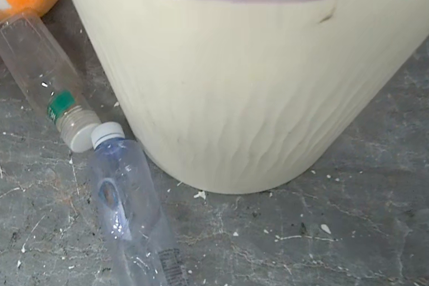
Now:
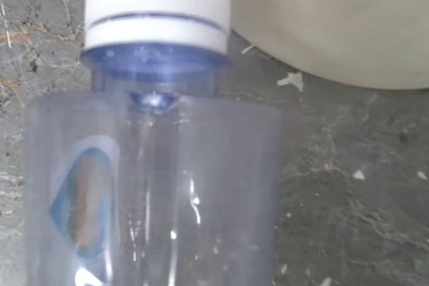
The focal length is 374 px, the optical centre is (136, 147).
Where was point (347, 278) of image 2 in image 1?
[235, 283]
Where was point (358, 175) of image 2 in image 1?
[235, 234]
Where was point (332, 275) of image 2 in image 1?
[227, 282]
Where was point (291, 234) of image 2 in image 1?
[206, 264]
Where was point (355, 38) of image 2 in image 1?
[201, 175]
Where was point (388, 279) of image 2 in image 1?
[255, 282]
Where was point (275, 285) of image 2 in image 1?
out of view
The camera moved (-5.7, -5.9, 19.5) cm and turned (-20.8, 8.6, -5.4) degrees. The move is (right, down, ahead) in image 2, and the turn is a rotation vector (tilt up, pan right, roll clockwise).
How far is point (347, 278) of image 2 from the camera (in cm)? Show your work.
Same point in image 1: (235, 283)
Lens distortion: small, but non-square pixels can throw off triangulation
Depth ≈ 15.4 cm
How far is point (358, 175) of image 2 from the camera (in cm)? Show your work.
Same point in image 1: (235, 234)
Lens distortion: small, but non-square pixels can throw off triangulation
Depth ≈ 15.7 cm
